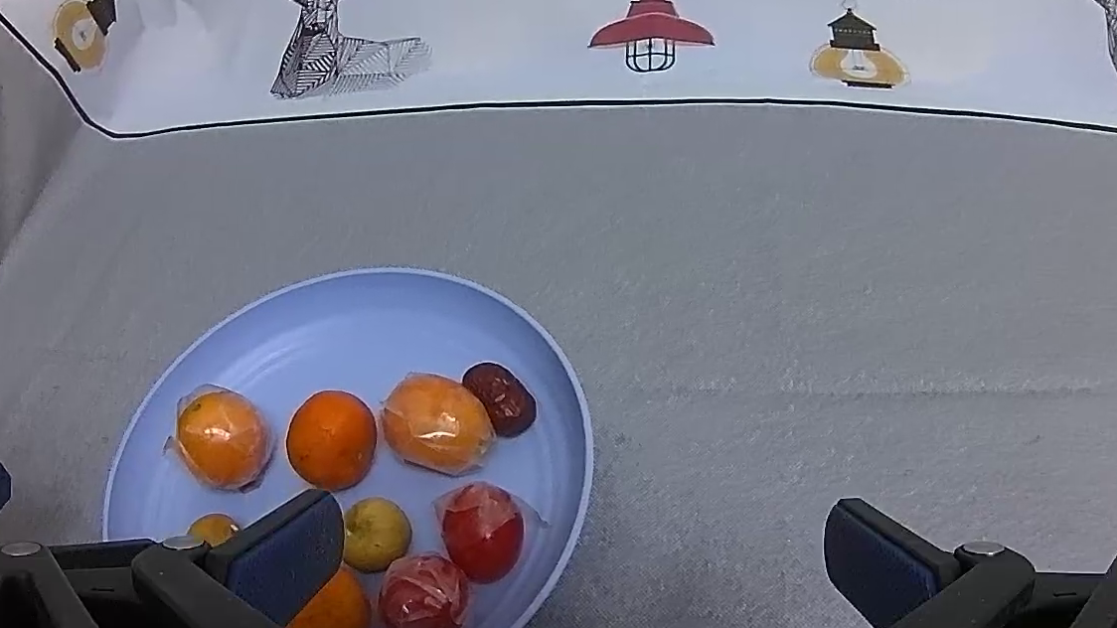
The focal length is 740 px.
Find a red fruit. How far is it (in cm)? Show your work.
Location: (483, 523)
Edge pixels: (473, 483), (494, 581)
Apparent span = sqrt((494 - 473)^2 + (581 - 483)^2) = 100 px
Real span: about 3.3 cm
Distance = focal length * real span / apparent span = 740 * 3.3 / 100 = 24.4 cm
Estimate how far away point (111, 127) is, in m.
0.477
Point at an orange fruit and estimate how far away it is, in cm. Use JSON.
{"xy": [334, 424], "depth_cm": 25.7}
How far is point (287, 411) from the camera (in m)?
0.297
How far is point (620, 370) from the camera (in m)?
0.304
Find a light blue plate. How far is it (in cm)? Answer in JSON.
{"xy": [356, 330], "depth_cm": 31.8}
